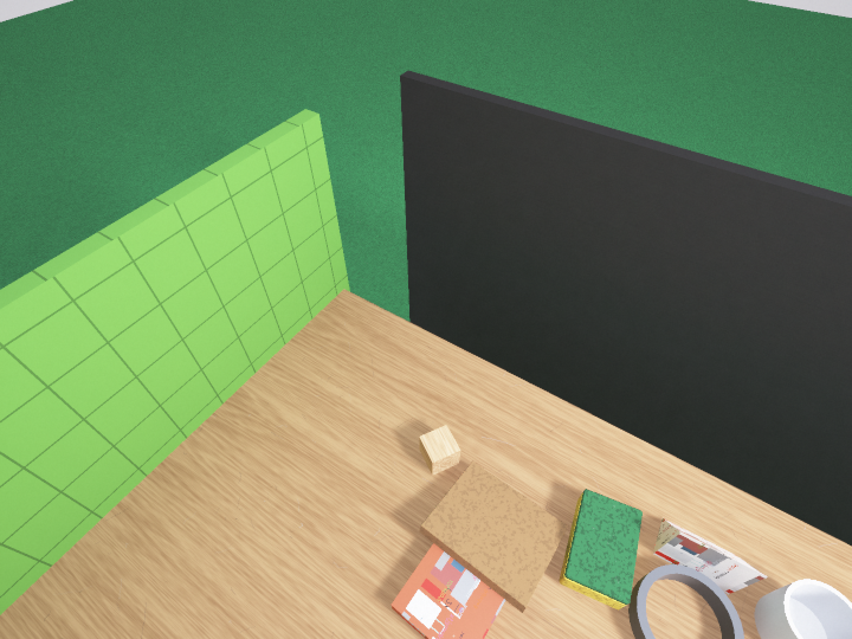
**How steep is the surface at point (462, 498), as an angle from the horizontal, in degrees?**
13

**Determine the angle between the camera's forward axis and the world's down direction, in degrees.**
40

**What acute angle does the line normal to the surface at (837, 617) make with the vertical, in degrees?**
89

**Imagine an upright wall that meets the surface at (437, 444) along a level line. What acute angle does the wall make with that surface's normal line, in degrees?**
0

